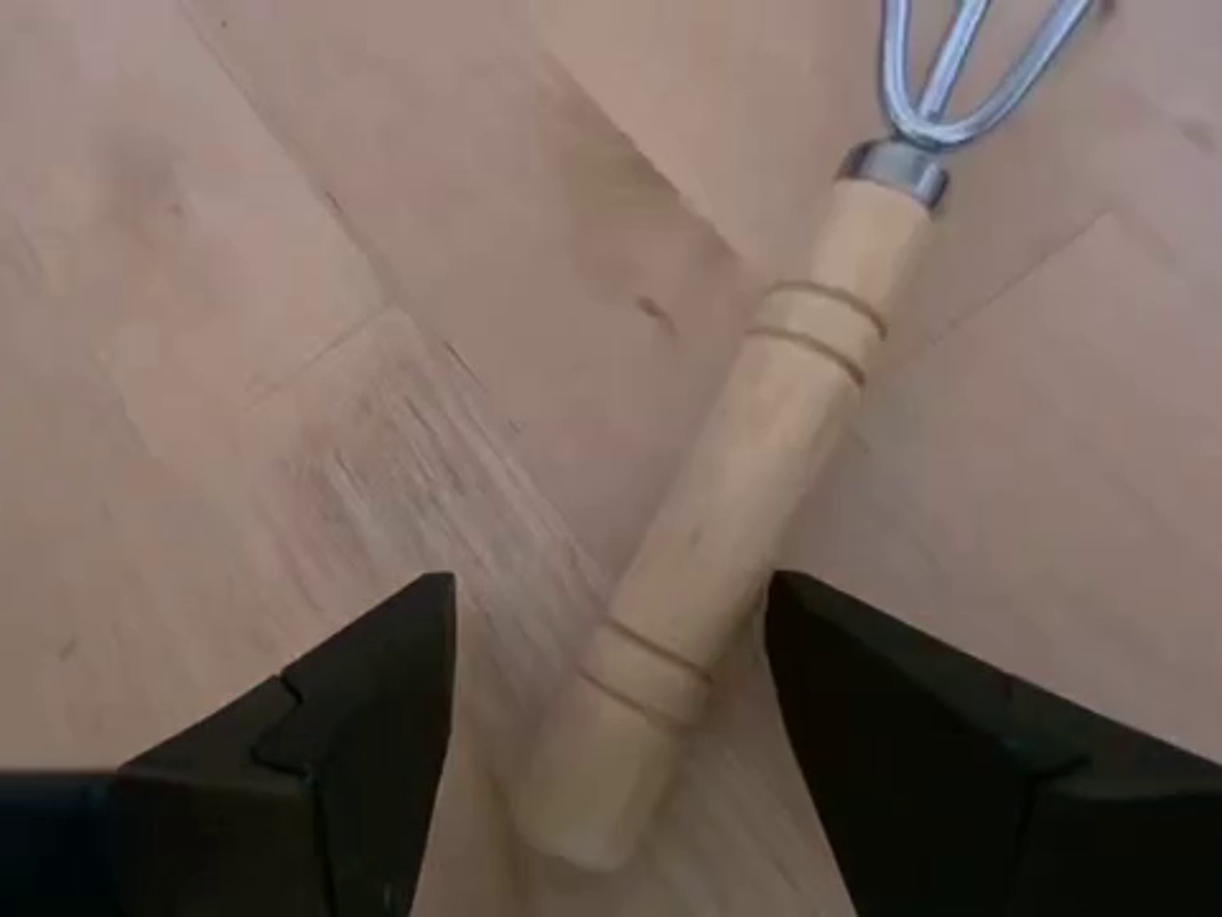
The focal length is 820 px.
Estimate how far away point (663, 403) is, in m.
0.13
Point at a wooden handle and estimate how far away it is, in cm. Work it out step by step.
Location: (589, 793)
Opposite edges: (556, 854), (888, 189)
Size in the image = sqrt((888 - 556)^2 + (854 - 189)^2) = 743 px
Actual size: about 9.9 cm
Depth = focal length * actual size / size in the image = 820 * 9.9 / 743 = 10.9 cm
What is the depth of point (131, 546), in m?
0.13
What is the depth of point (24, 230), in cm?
15.1
